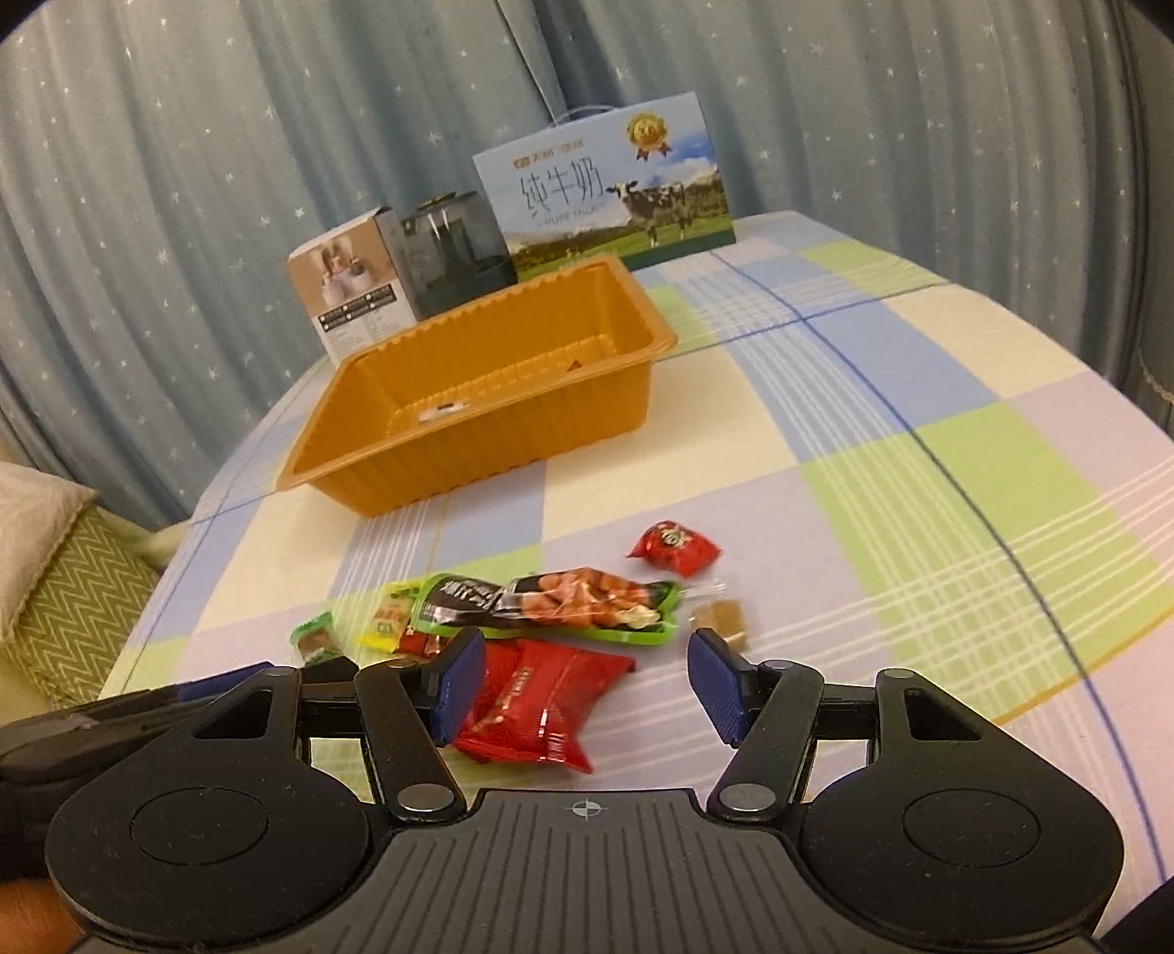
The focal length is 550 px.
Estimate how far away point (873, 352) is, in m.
0.35
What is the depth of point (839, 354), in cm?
35.9
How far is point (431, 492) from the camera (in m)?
0.37
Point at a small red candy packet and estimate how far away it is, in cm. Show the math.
Position in the image: (674, 548)
Edge pixels: (641, 536), (712, 561)
Size in pixels = sqrt((712 - 641)^2 + (561 - 536)^2) = 75 px
Actual size: about 3.5 cm
Depth = focal length * actual size / size in pixels = 550 * 3.5 / 75 = 25.7 cm
